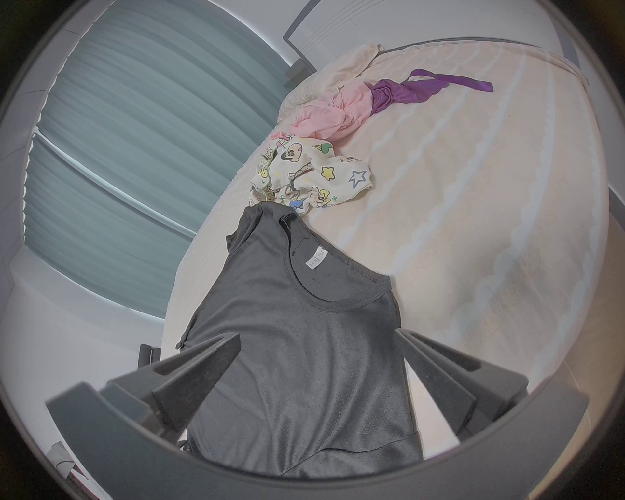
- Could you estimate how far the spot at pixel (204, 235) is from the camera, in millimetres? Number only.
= 895
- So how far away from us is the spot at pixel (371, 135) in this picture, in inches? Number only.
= 10
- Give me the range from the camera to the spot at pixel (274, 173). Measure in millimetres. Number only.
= 290
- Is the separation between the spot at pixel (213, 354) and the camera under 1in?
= No.
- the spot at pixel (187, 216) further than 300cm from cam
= No.
